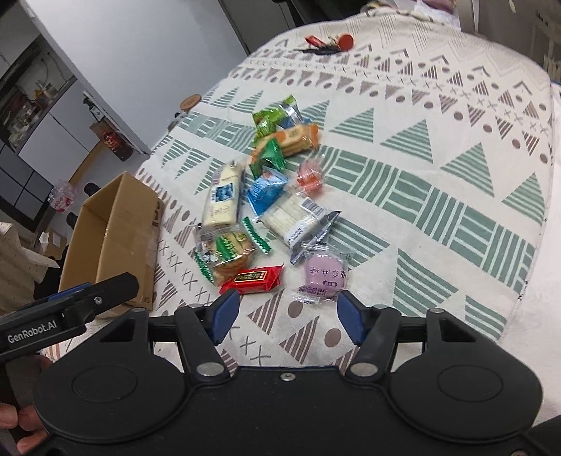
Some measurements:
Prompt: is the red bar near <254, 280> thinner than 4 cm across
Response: yes

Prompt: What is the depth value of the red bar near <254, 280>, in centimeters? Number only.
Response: 25.5

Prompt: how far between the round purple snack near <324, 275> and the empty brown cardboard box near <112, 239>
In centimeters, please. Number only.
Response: 27.3

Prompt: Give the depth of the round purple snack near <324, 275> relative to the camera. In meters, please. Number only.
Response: 0.224

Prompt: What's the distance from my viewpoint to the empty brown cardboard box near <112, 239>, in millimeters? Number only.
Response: 290

